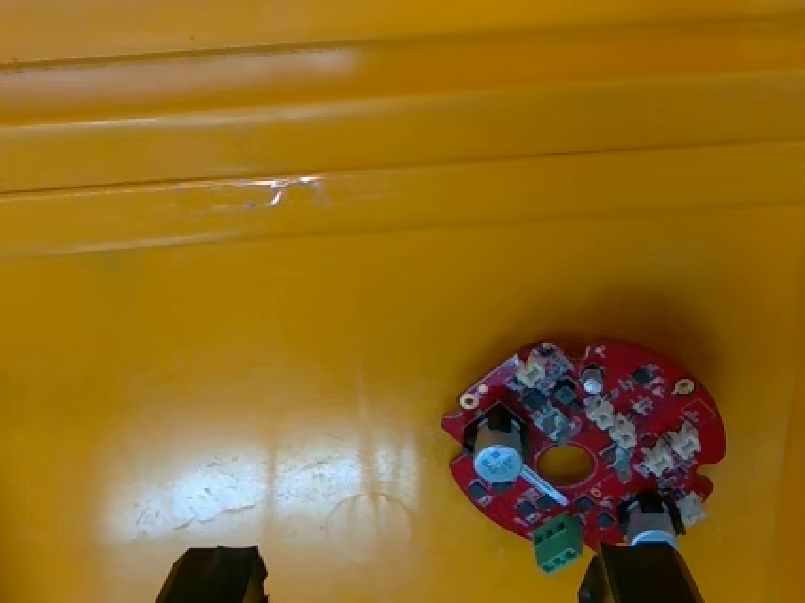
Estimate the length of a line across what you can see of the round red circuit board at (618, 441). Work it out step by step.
Actual size ~ 8.6 cm
Edge pixels: (462, 450), (722, 436)
Size in the image = sqrt((722 - 462)**2 + (450 - 436)**2) = 260 px
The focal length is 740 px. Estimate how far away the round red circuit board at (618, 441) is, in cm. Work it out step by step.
Depth = focal length * actual size / size in the image = 740 * 8.6 / 260 = 24.5 cm
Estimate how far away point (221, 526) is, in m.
0.267
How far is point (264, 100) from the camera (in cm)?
15.9
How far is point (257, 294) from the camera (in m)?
0.236
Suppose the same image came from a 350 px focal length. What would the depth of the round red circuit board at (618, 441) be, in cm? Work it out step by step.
Depth = focal length * actual size / size in the image = 350 * 8.6 / 260 = 11.6 cm
